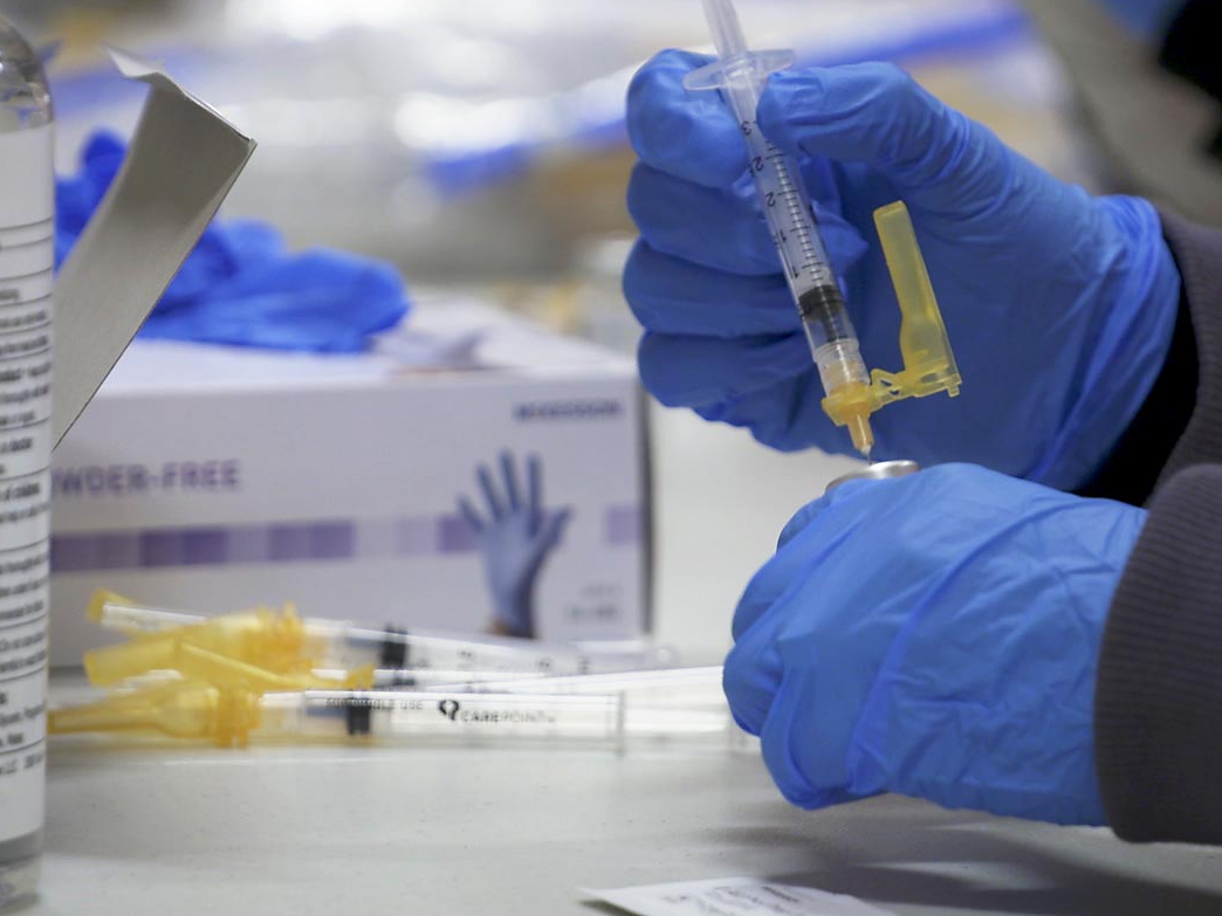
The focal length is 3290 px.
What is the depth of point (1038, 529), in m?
0.671
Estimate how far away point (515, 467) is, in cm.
83.4
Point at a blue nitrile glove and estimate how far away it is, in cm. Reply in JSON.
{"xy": [979, 238], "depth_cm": 76.6}
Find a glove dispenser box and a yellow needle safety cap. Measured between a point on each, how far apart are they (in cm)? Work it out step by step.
Glove dispenser box: at (363, 484), depth ≈ 81.8 cm
Yellow needle safety cap: at (910, 335), depth ≈ 73.2 cm
Gap in the image plane ≈ 13.6 cm
Depth gap = 81.8 - 73.2 = 8.6 cm
Total distance = √(gap in the image plane² + depth gap²) = √(13.6² + 8.6²) = 16.1 cm
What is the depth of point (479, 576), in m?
0.829
